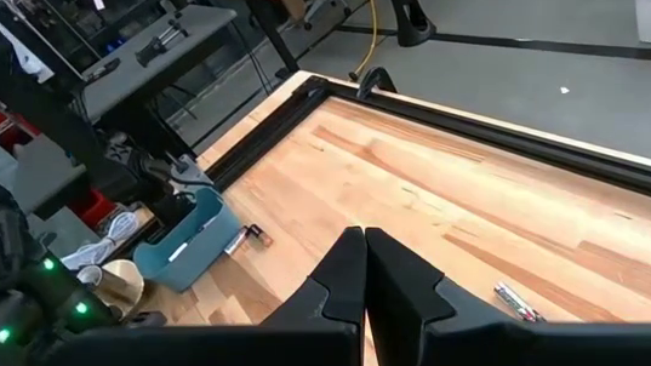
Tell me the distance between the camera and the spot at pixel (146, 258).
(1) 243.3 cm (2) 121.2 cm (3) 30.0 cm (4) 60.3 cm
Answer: 4
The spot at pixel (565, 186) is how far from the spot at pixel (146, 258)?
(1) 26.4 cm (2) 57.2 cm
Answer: 2
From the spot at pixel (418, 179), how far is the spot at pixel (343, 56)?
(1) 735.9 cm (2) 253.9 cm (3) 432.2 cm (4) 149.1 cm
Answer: 2
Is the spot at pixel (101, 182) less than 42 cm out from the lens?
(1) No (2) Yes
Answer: 1
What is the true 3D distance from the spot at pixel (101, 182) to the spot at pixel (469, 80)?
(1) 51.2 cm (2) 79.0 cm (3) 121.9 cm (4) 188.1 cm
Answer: 4
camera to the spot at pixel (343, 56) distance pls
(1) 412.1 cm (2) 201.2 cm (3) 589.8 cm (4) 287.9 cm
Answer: 4
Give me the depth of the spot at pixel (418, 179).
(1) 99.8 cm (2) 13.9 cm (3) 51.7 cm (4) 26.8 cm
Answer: 3
